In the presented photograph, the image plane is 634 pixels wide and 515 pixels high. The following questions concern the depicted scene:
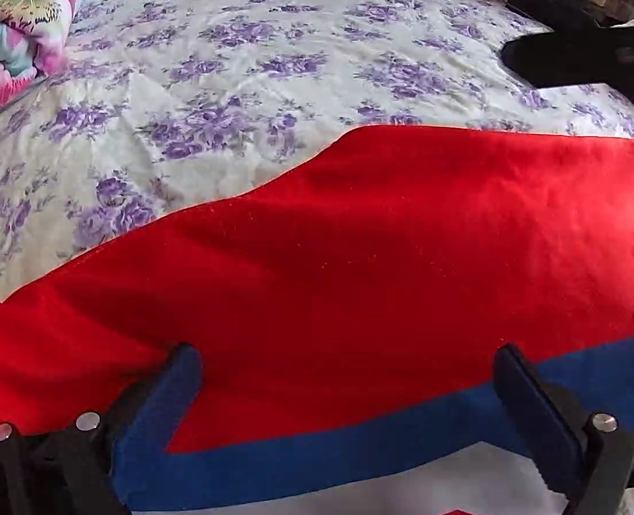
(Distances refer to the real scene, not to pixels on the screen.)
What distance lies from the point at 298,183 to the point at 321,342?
7.0 centimetres

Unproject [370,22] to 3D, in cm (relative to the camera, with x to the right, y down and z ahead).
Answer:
(5.2, -25.0, 31.6)

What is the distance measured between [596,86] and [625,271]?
343 millimetres

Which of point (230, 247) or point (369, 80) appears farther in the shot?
point (369, 80)

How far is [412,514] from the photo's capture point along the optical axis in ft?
0.274

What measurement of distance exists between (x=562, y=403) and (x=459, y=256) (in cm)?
8.0

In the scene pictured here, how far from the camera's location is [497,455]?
0.314 feet

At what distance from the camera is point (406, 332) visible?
0.392 ft

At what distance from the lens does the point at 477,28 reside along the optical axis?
35.6 cm

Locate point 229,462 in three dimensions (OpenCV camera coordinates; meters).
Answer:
(-0.027, 0.061, 0.091)

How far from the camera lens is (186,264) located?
0.117 m

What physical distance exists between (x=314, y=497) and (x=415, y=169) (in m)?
0.142

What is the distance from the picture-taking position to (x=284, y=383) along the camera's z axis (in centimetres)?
10.8

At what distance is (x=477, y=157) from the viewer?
6.62 inches

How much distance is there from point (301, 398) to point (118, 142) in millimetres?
172

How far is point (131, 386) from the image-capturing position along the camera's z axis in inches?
3.27

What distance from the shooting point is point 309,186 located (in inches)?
5.88

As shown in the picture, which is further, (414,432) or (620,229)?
(620,229)

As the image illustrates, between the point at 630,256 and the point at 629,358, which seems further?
the point at 630,256

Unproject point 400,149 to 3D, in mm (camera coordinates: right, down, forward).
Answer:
(40, -52, 162)

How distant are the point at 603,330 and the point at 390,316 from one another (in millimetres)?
108

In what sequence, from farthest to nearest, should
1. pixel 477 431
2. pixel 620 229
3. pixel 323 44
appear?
1. pixel 323 44
2. pixel 620 229
3. pixel 477 431

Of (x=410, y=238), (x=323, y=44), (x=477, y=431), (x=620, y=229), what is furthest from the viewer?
(x=323, y=44)
